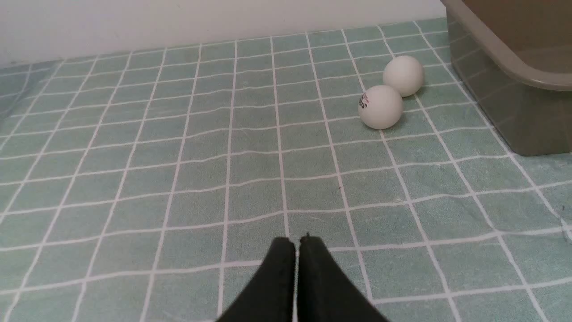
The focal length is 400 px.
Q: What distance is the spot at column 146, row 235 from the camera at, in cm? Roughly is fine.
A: 30 cm.
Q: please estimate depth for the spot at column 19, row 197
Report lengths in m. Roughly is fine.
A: 0.34 m.
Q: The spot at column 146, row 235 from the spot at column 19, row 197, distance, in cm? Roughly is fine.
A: 13 cm.
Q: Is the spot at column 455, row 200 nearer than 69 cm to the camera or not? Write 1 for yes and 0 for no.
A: 1
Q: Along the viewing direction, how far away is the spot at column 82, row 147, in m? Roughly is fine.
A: 0.39 m.
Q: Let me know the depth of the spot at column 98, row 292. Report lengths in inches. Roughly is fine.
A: 11 in.
